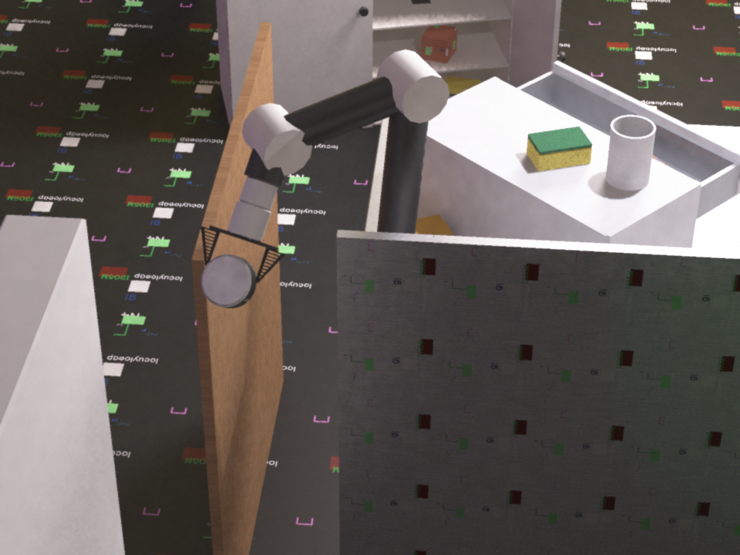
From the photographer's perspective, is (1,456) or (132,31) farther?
(132,31)

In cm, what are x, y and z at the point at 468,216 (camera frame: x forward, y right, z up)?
(303.0, 17.6, 10.9)

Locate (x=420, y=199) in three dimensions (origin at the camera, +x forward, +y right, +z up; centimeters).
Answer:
(311.8, 9.3, 14.4)

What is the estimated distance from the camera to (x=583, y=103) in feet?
10.633

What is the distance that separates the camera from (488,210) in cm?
298.0

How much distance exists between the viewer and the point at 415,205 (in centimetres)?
277.7

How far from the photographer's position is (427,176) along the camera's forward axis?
3.073 meters

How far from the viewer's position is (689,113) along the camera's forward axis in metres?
4.965

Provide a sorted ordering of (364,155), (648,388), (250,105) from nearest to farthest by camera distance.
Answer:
(648,388) < (250,105) < (364,155)

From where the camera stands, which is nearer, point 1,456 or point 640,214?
point 1,456

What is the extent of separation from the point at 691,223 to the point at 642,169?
0.505ft

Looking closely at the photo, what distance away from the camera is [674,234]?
114.88 inches

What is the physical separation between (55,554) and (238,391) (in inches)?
43.67

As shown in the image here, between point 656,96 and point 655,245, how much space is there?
7.340 ft

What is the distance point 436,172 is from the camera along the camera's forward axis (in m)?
3.048

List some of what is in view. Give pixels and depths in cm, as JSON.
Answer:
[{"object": "sponge", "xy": [559, 148], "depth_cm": 291.5}]

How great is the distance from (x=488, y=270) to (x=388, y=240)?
16.8 centimetres

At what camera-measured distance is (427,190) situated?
3.091 m
